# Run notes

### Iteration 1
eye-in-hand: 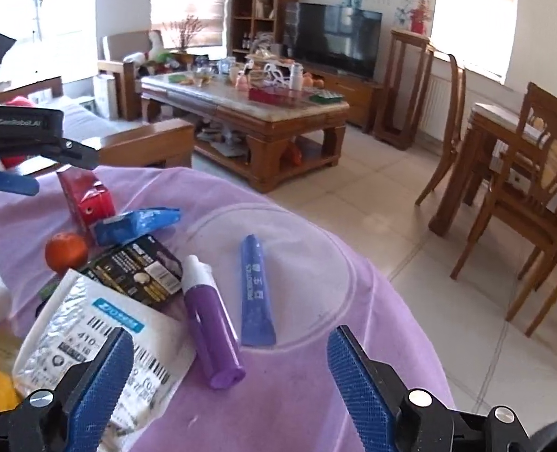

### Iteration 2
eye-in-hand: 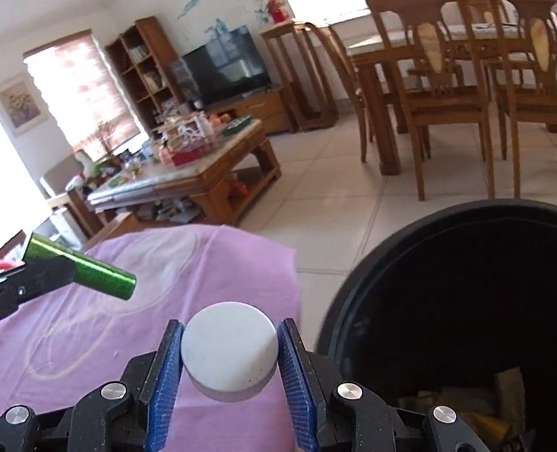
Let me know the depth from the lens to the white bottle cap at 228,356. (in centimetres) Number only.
10.5
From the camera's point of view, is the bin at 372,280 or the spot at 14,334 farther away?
spot at 14,334
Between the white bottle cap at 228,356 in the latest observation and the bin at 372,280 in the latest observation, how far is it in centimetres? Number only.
17.3
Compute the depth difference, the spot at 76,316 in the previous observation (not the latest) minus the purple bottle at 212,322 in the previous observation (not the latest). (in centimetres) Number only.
-3.6
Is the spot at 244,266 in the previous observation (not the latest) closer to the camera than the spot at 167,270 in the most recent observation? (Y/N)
Y.
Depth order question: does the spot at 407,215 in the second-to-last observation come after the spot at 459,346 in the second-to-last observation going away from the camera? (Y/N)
Y.
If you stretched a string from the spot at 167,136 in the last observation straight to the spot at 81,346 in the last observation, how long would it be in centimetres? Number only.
229.5
